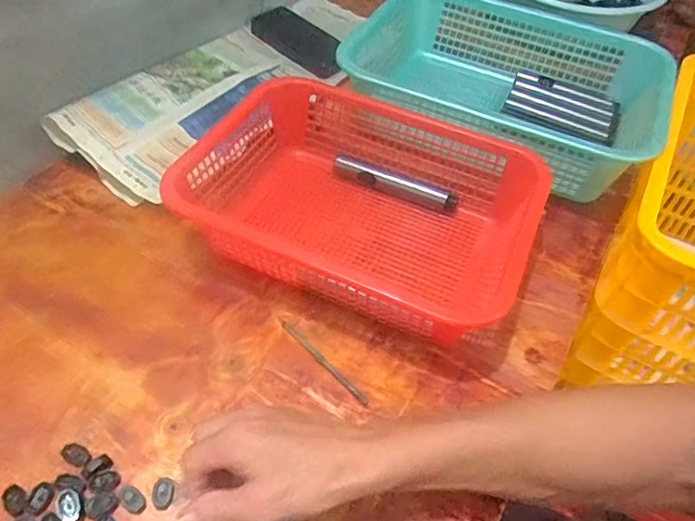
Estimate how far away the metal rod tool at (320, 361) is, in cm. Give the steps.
Edges: (281, 319), (367, 405)
True size parallel to the image plane ≈ 11.2 cm
Size in pixels = √((367 - 281)² + (405 - 319)²) = 122 px
Focal length ≈ 530 px
Distance = focal length · true size / size in pixels = 530 · 11.2 / 122 = 48.7 cm
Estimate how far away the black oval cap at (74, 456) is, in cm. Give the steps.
Edges: (62, 448), (89, 461)
True size parallel to the image plane ≈ 2.4 cm
Size in pixels = √((89 - 62)² + (461 - 448)²) = 30 px
Distance = focal length · true size / size in pixels = 530 · 2.4 / 30 = 42.4 cm
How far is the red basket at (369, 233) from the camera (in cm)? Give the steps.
Edges: (162, 175), (520, 289)
True size parallel to the image plane ≈ 39.5 cm
Size in pixels = √((520 - 162)² + (289 - 175)²) = 376 px
Distance = focal length · true size / size in pixels = 530 · 39.5 / 376 = 55.7 cm
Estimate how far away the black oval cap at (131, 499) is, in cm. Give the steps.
Edges: (132, 485), (132, 513)
True size parallel to the image plane ≈ 2.1 cm
Size in pixels = 513 - 485 = 28 px
Distance = focal length · true size / size in pixels = 530 · 2.1 / 28 = 39.8 cm
